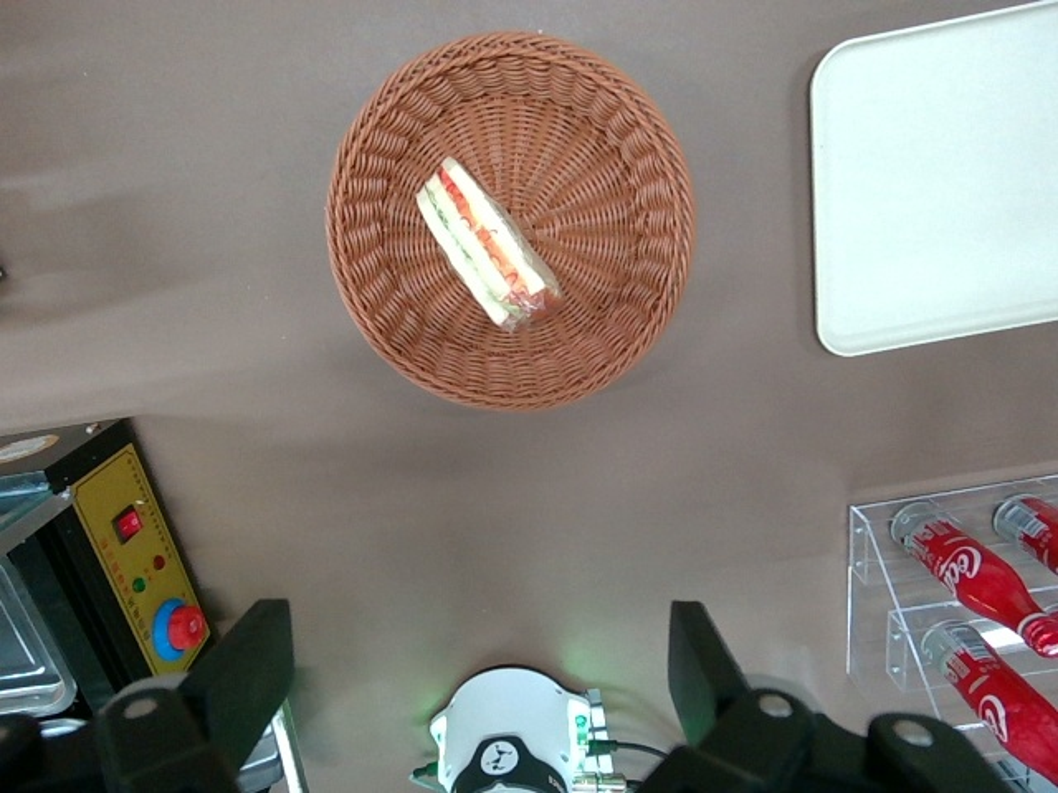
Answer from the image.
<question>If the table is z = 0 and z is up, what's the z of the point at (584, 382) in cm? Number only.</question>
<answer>5.1</answer>
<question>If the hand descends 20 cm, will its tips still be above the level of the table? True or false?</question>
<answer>True.</answer>
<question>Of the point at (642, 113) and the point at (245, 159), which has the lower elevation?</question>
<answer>point at (245, 159)</answer>
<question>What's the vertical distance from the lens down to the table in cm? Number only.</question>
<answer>58.2</answer>
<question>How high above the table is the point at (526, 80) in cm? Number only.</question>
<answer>2.7</answer>
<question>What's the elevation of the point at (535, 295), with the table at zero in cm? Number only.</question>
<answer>12.6</answer>
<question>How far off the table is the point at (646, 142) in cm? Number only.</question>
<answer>4.5</answer>
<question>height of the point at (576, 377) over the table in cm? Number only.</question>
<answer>4.5</answer>
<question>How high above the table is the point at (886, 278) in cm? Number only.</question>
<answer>0.0</answer>
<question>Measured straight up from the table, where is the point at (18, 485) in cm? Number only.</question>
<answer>12.1</answer>
